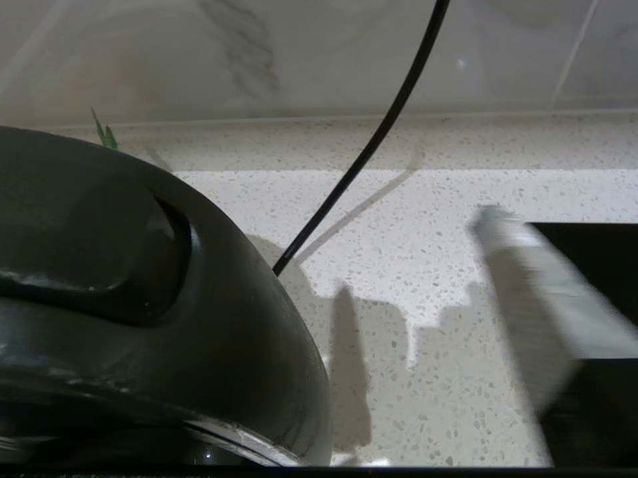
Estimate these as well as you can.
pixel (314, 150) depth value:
34.4 cm
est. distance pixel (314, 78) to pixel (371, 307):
16.0 cm
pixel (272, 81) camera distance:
30.5 cm
